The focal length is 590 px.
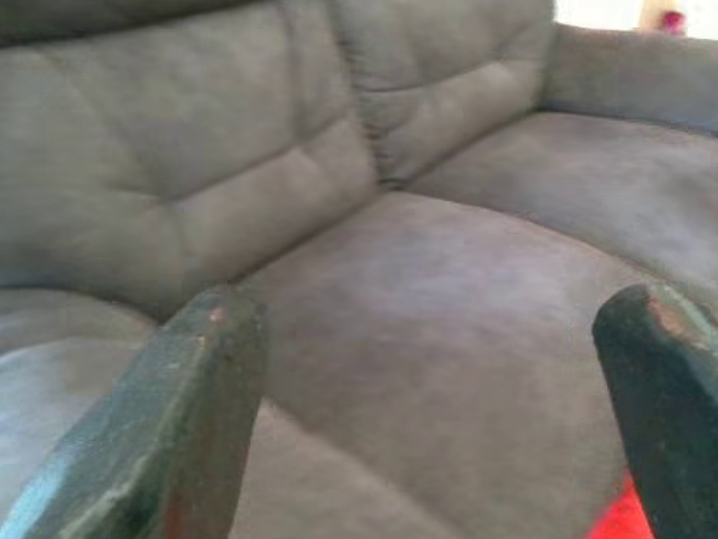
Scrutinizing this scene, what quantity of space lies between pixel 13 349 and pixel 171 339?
0.469 m

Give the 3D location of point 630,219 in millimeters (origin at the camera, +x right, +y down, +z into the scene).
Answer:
(386, -72, 802)

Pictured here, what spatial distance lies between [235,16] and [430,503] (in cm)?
66.4

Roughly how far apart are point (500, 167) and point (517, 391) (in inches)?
19.99

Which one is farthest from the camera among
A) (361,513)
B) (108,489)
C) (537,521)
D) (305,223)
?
(305,223)

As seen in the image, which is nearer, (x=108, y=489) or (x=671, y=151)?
(x=108, y=489)

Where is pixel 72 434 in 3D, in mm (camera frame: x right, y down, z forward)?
(-31, 18, 63)

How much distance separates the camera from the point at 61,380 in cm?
43.2

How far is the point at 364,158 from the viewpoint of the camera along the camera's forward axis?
914 mm

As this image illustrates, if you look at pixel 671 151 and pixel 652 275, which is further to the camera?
pixel 671 151

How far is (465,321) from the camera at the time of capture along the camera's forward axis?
612 mm

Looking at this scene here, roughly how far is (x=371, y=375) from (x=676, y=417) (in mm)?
501

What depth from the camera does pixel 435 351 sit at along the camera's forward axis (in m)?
0.578

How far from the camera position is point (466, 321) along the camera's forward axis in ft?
2.006

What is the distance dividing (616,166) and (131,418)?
0.957m

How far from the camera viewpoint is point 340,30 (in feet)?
2.927

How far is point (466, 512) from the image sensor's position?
0.448 meters

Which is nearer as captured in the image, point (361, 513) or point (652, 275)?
point (361, 513)

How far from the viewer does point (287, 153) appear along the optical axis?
818 mm

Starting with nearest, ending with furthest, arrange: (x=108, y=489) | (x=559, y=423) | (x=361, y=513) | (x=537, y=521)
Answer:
(x=108, y=489) → (x=361, y=513) → (x=537, y=521) → (x=559, y=423)

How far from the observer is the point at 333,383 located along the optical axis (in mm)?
565

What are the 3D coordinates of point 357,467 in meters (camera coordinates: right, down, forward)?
(-0.001, 0.144, 0.419)

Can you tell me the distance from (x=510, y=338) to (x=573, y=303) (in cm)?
10.3
